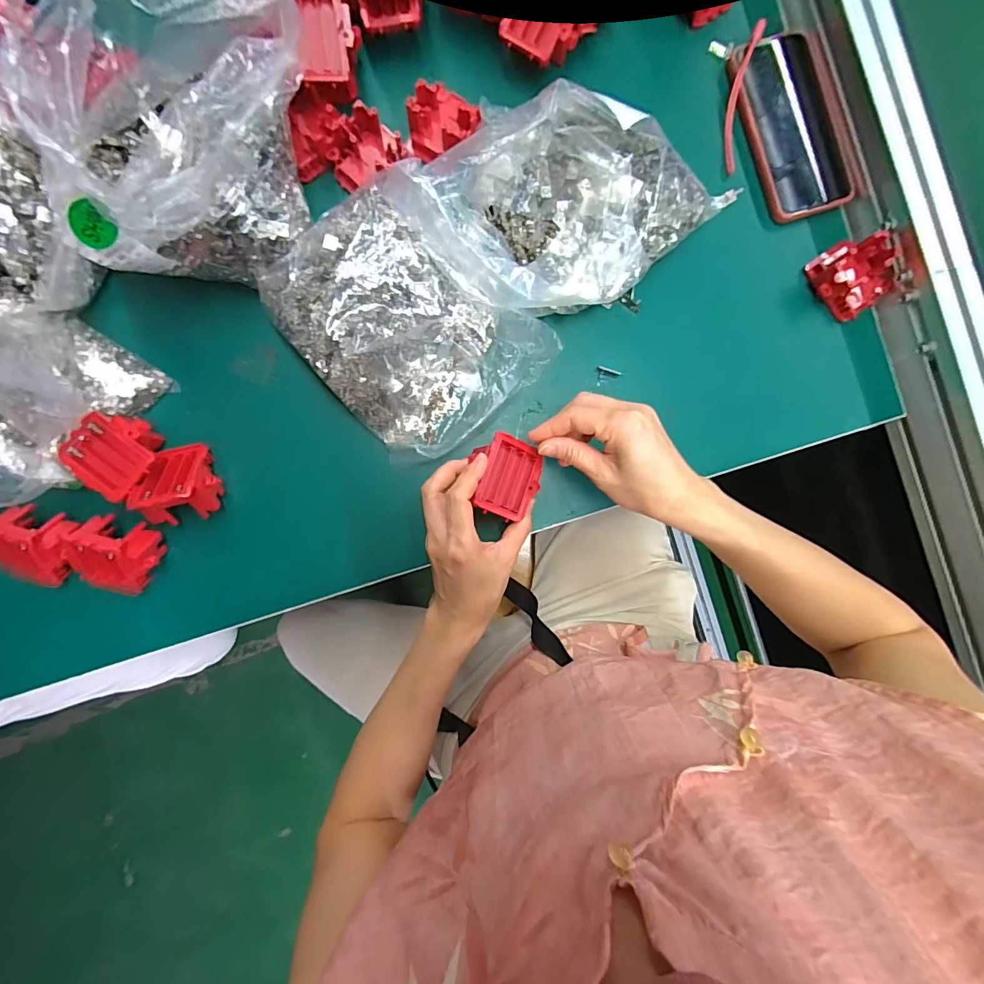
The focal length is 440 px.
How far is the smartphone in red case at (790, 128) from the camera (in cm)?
40.9
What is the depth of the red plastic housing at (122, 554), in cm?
36.1
